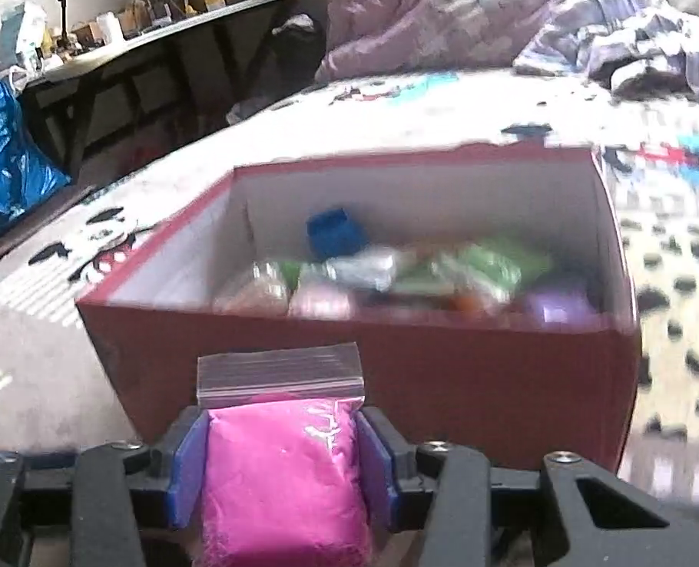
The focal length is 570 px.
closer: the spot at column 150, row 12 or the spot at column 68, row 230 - The spot at column 68, row 230.
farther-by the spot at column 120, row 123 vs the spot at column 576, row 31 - 101.8cm.
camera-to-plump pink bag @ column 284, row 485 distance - 11.0cm.
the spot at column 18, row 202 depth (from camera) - 118.2cm.
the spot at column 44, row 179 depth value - 126.5cm.
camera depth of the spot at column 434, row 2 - 107.6cm.
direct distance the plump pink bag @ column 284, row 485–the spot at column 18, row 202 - 133.8cm.
